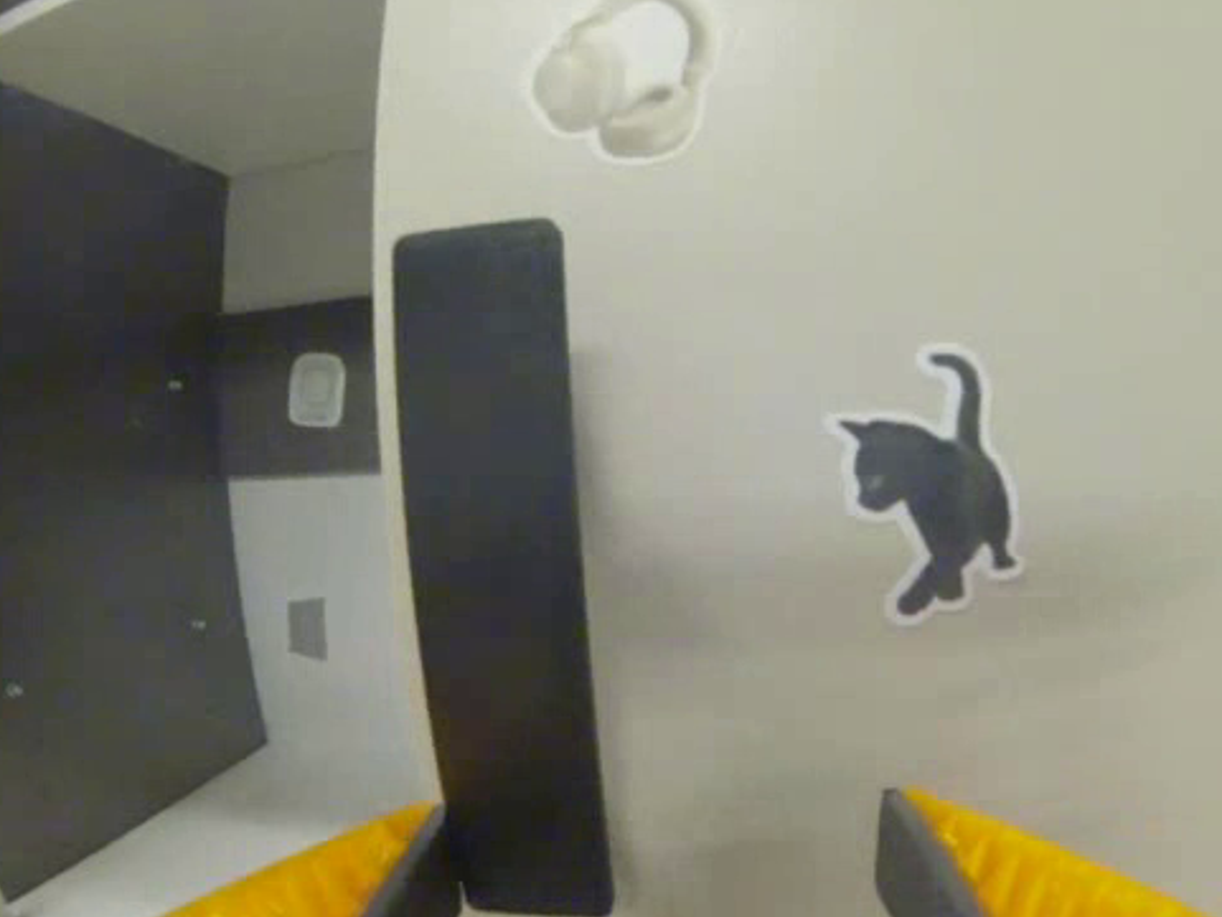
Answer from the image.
If I put my fingers on the left side of the black handle at (x=501, y=557), from the camera's view, are they between the black handle at (x=501, y=557) and the dark back panel at (x=69, y=506)?
Answer: yes
Suppose the image were accidentally flipped horizontally. Would the dark back panel at (x=69, y=506) then show up to the left or right of the black handle at (x=501, y=557)?
Answer: right
